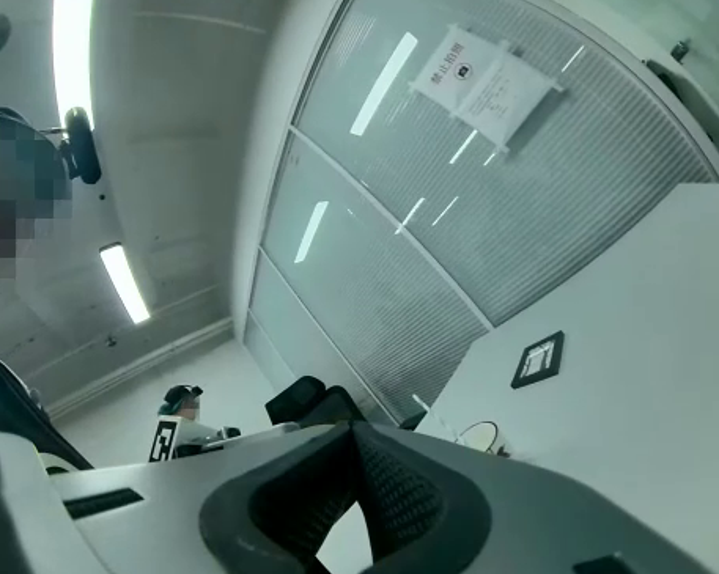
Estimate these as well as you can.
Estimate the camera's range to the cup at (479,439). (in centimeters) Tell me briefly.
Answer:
The estimated depth of the cup at (479,439) from the camera is 27.3cm.
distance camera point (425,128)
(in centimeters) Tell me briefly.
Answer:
From the lens, point (425,128) is about 93.3cm away.
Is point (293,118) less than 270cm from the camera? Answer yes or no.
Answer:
Yes.
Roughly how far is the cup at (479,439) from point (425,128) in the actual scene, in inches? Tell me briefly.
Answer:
The distance separating the cup at (479,439) and point (425,128) is roughly 44.4in.
